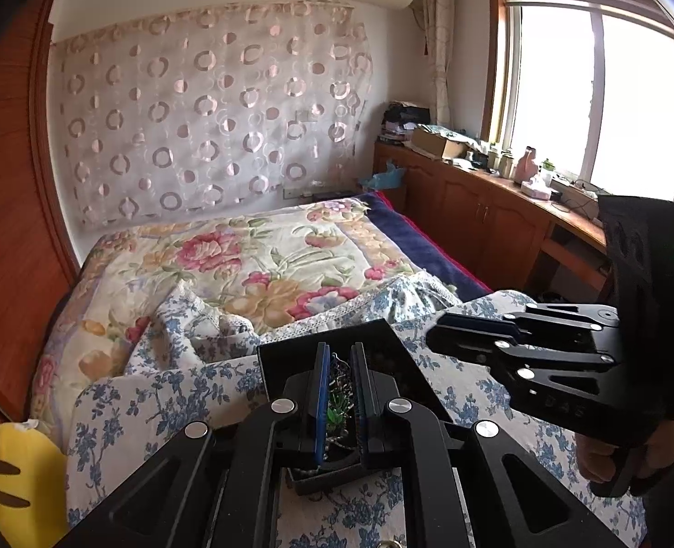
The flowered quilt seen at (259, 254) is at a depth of 1.006 m.
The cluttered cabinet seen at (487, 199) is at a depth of 1.299 m.
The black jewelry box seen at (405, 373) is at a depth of 0.237 m.
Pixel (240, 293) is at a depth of 0.796 m.
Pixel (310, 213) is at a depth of 1.296 m.
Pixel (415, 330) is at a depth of 0.334 m.
